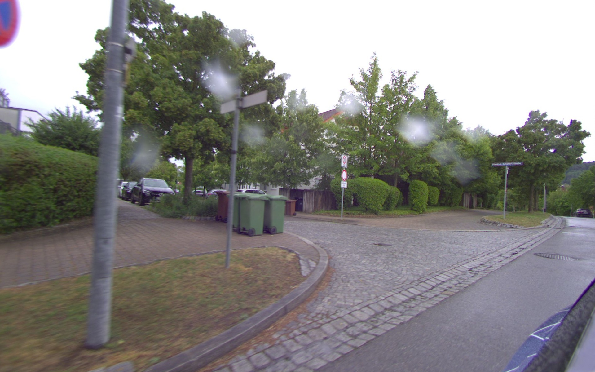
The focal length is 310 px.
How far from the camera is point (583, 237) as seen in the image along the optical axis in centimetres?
1044

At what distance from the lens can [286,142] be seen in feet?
73.0

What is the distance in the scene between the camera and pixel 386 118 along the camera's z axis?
959 inches

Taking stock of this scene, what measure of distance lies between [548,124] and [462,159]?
5.59 metres

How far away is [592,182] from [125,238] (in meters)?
69.0

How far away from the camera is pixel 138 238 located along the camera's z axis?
7.08m

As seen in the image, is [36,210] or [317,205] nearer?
[36,210]

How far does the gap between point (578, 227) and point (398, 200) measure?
32.1ft

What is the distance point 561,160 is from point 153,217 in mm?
22803

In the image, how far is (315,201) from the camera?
67.5 ft

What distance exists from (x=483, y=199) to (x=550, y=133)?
1590cm

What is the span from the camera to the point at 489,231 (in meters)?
11.8

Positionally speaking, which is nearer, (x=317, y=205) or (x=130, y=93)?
(x=130, y=93)

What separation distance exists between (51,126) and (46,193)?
834 inches

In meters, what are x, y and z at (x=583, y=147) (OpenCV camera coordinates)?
(18.03, -2.10, 19.10)

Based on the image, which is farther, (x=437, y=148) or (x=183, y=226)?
(x=437, y=148)

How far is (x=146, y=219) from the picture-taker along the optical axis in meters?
9.95

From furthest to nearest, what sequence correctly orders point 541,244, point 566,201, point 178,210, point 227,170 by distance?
point 566,201
point 227,170
point 178,210
point 541,244

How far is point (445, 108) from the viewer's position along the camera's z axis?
24.1 meters

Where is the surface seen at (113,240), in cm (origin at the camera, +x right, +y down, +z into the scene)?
(-391, 121, 668)

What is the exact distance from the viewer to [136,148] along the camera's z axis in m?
9.53

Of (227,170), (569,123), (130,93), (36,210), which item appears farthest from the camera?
(227,170)

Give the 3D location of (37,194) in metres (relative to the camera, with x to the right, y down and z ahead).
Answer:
(-5.88, 0.27, 7.08)
